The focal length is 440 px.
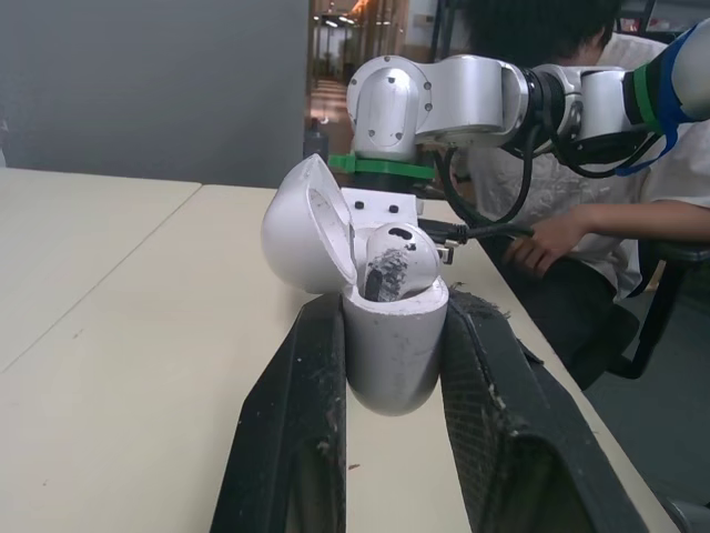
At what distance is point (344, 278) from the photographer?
9.5 centimetres

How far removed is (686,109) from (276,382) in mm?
329

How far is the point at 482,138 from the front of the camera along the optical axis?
29.3 cm

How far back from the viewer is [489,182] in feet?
2.99

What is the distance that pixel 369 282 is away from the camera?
0.272 ft

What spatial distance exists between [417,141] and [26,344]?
293 mm

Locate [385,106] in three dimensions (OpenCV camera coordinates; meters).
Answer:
(0.019, -0.097, 0.271)

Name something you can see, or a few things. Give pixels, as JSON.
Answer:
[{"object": "table", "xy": [510, 322]}]

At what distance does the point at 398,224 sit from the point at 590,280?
0.93 metres

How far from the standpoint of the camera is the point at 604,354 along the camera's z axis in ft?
2.87

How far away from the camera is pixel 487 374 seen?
0.213 ft

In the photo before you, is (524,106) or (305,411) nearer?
(305,411)

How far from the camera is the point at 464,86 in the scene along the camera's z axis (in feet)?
0.87

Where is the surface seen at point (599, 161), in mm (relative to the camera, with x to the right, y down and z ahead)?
(183, -76, 326)

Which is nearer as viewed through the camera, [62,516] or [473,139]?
[62,516]

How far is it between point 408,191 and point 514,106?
8.8 centimetres

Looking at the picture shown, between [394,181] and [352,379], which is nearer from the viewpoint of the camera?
[352,379]

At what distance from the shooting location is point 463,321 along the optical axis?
7.6 centimetres
